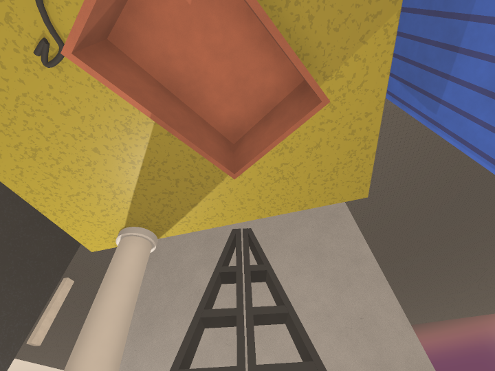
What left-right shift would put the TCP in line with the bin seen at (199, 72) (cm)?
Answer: For the bin seen at (199, 72): 5.0 cm to the left.
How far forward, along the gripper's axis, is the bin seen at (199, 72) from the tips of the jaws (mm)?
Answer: The bin seen at (199, 72) is 270 mm ahead.
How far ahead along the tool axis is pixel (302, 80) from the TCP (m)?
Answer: Around 0.272 m forward.
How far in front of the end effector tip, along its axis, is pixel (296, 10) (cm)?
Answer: It's 27.4 cm.
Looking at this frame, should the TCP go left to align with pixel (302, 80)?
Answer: No.
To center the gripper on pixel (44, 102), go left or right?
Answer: Left, judging by the image.
